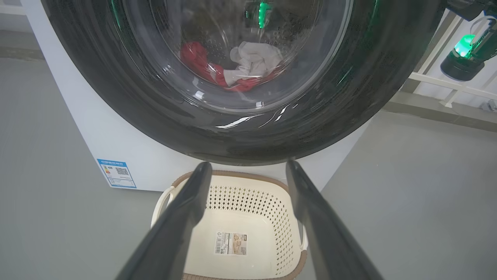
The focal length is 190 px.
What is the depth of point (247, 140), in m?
0.347
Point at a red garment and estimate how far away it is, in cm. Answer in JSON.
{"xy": [194, 51], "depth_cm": 37.8}
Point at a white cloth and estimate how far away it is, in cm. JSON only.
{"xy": [258, 56], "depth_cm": 40.8}
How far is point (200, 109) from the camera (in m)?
0.341
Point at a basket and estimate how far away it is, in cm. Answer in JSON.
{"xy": [249, 210], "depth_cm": 53.4}
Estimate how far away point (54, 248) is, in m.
0.408
